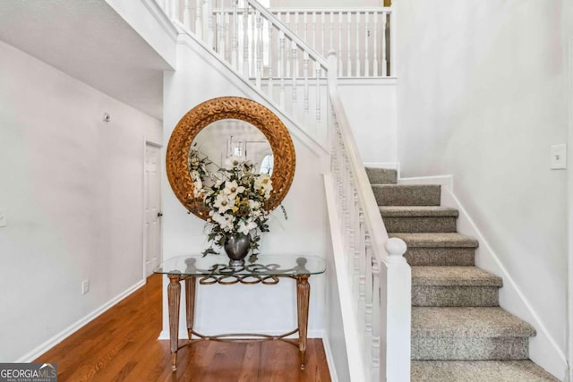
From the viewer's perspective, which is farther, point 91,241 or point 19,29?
point 91,241

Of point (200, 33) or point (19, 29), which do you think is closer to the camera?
point (19, 29)

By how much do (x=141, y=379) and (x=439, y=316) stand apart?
6.34 ft

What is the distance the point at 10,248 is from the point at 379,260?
8.16 feet

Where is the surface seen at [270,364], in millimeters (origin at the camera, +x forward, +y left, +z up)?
(2326, 114, -1266)

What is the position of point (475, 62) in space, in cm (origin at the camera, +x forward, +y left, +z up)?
(229, -136, 93)

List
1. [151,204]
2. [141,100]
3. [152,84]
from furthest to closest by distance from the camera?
1. [151,204]
2. [141,100]
3. [152,84]

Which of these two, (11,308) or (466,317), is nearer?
(466,317)

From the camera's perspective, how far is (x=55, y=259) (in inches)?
105

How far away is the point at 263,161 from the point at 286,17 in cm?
240

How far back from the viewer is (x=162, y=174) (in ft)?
9.01

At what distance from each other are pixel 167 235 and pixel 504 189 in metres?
2.50

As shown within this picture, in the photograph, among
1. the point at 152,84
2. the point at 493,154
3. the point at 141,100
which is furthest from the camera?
the point at 141,100

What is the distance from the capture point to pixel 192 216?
2.71 m

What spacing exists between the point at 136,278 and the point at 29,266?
1699 mm

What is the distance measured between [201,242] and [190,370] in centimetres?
95

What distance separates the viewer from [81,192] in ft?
9.87

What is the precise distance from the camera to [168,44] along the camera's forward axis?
2.50 meters

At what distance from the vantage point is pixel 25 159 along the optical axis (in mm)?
2352

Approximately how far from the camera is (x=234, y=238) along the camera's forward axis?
2.39 metres

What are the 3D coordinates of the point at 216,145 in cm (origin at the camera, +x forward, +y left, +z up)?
(279, 62, 40)

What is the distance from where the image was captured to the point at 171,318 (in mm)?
2301

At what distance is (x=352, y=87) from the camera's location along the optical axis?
4023mm
